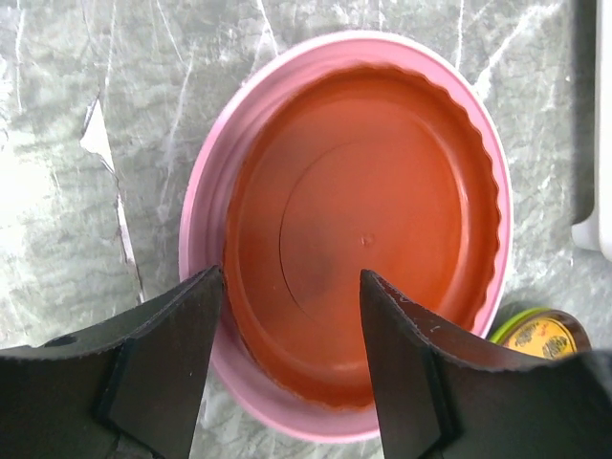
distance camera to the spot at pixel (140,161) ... 15.4 cm
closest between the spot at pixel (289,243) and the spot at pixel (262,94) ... the spot at pixel (262,94)
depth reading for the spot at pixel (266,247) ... 17.8 cm
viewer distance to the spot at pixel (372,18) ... 20.0 cm
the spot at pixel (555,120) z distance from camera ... 29.0 cm
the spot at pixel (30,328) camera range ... 14.1 cm
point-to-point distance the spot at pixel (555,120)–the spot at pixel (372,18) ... 18.5 cm
